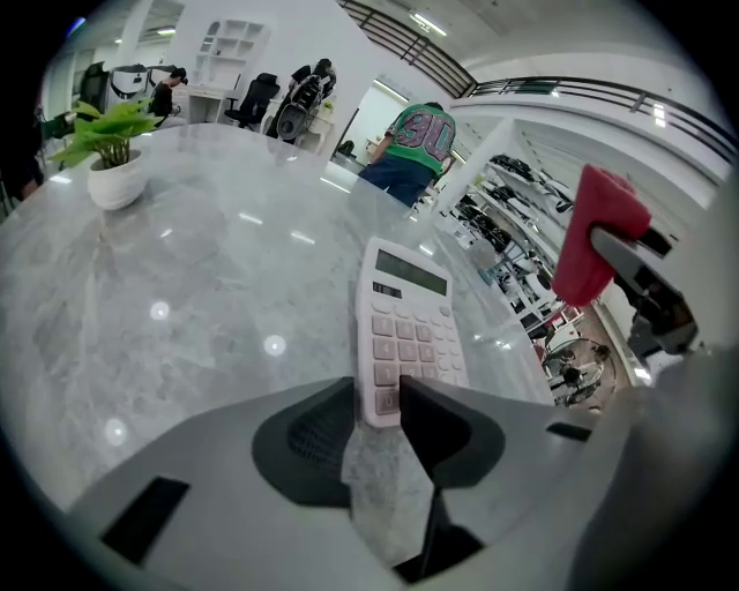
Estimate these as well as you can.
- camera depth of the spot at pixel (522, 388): 25cm
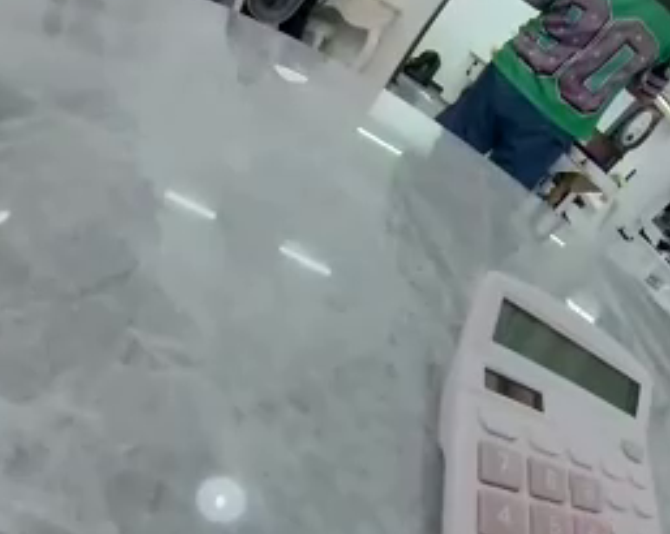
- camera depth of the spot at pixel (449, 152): 46cm
